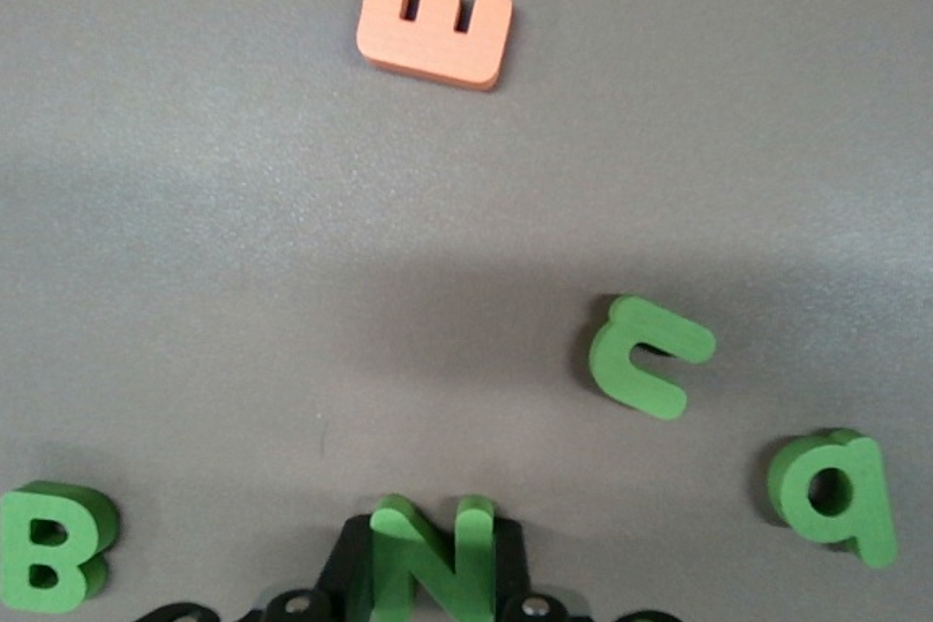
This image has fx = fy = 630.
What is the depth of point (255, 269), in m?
0.150
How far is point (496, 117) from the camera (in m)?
0.143
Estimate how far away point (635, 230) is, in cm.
14.6
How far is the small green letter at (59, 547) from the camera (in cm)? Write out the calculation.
Real size: about 3.2 cm
Edges: (59, 483), (59, 611)
Size in the image = 611 - 483 = 128 px
Depth = focal length * real size / size in the image = 630 * 3.2 / 128 = 15.8 cm
